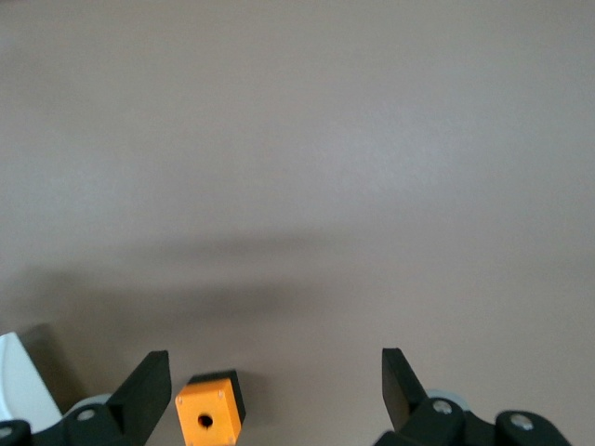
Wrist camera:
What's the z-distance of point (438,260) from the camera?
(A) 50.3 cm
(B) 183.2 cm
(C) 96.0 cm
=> (A)
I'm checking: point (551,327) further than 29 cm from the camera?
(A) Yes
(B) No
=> (A)
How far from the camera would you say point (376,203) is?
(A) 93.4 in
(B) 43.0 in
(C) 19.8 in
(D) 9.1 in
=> (C)
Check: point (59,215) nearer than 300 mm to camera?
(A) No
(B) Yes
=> (A)
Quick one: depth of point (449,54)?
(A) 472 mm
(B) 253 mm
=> (A)
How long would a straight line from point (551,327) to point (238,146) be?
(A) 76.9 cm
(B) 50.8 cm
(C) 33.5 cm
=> (B)
